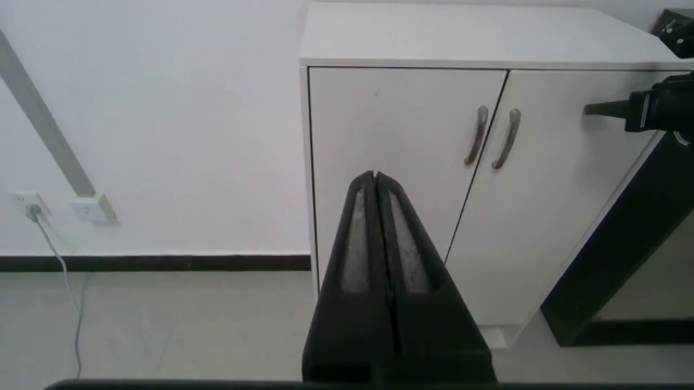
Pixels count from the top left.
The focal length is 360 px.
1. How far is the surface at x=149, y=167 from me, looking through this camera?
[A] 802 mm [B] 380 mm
A
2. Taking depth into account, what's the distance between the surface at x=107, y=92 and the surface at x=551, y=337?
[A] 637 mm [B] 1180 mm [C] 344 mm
B
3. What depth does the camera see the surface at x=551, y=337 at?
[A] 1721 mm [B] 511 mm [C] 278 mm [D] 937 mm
D
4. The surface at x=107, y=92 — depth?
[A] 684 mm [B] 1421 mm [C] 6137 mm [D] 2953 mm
A
